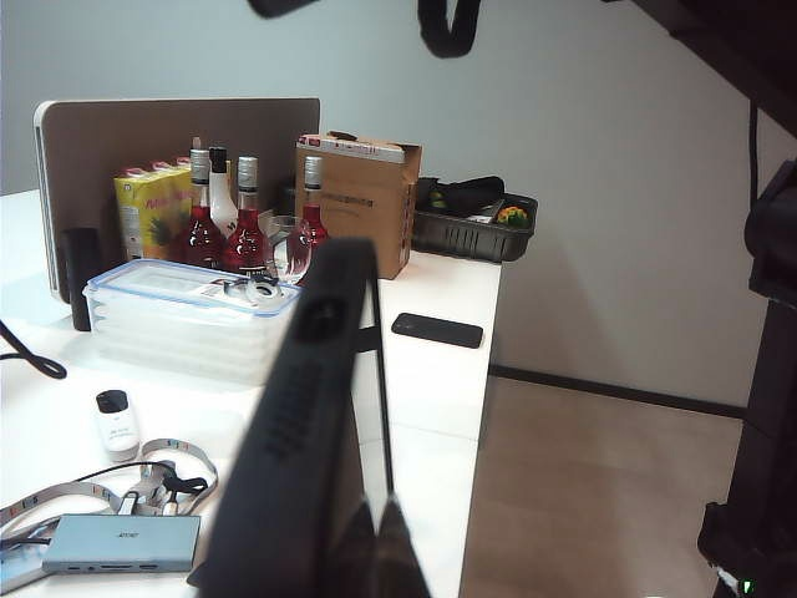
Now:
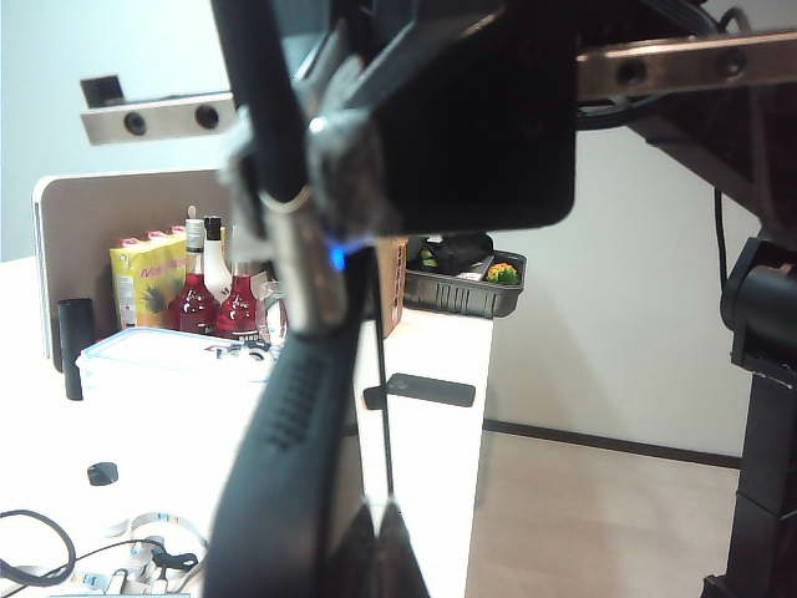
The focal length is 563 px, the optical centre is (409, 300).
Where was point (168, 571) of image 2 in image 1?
[178, 494]
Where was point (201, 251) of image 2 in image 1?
[206, 183]
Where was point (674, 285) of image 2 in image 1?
[687, 234]
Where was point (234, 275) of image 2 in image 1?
[240, 209]
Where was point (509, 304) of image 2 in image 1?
[519, 248]
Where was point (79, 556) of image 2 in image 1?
[89, 474]
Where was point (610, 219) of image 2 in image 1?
[626, 164]
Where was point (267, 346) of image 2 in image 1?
[274, 281]
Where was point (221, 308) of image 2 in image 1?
[227, 242]
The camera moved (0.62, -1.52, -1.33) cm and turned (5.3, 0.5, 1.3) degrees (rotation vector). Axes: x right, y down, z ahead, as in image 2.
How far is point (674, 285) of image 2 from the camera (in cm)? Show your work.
Same point in image 1: (687, 234)
Lens distortion: small
With the camera's turn undone = (687, 234) rotated by (-5.3, -0.5, -1.3) degrees = (678, 280)
Parallax in y = 280 - 285 = -5 px, too small to triangulate
Depth ≈ 214.8 cm
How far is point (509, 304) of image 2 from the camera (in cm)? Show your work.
Same point in image 1: (519, 248)
Lens distortion: small
With the camera's turn undone = (519, 248) rotated by (-5.3, -0.5, -1.3) degrees = (513, 298)
Parallax in y = 298 - 304 = -6 px, too small to triangulate
Depth ≈ 153.4 cm
